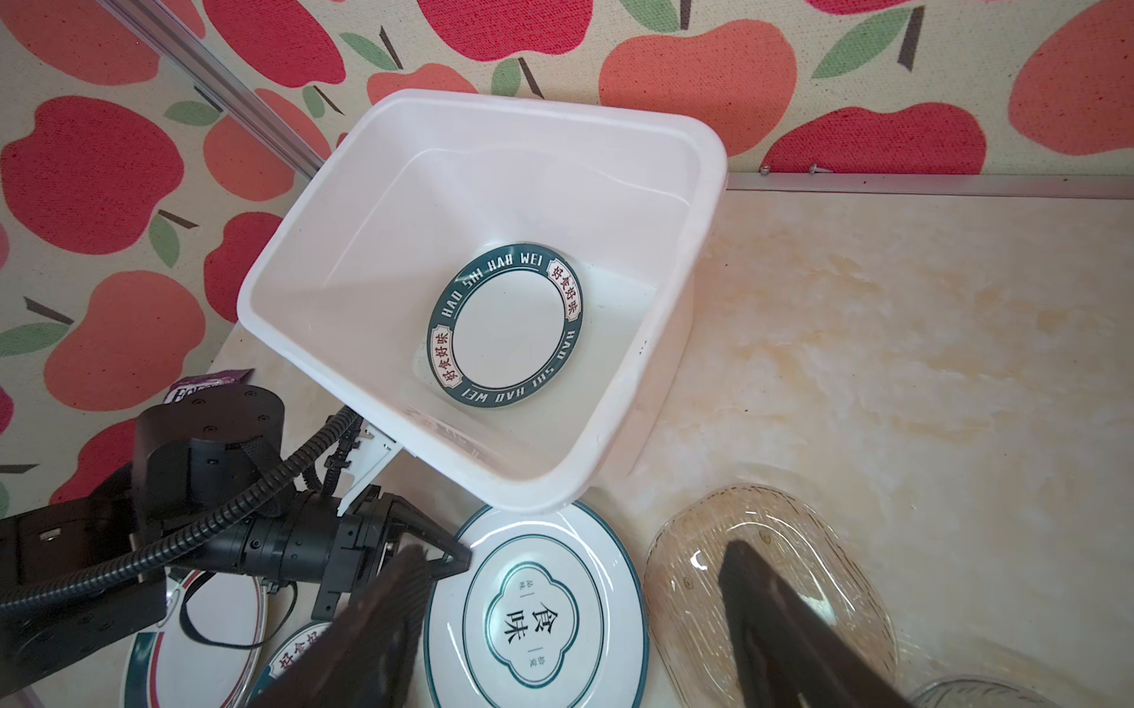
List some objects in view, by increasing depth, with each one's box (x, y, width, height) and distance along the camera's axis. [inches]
- clear glass plate: [644, 486, 253, 222]; 11.7 in
- white plate: [424, 502, 225, 206]; 12.7 in
- white plastic bin: [237, 90, 489, 423]; 15.0 in
- white plate: [121, 571, 145, 137]; 16.0 in
- white plate: [426, 243, 158, 165]; 17.0 in

